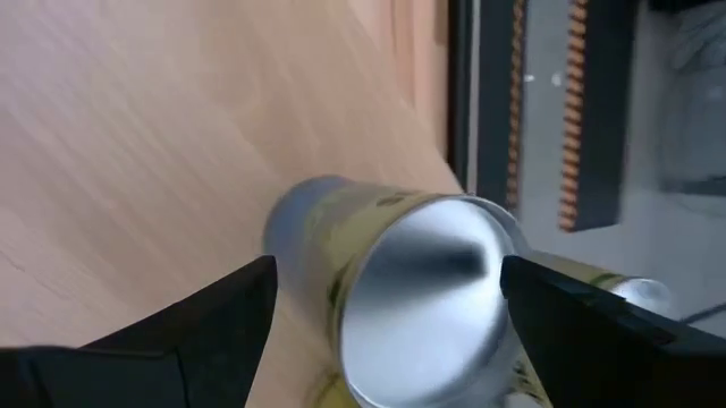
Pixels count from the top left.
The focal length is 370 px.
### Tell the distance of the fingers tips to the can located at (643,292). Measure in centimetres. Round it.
about 11 cm

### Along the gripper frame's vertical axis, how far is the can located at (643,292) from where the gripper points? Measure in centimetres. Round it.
down: 3 cm

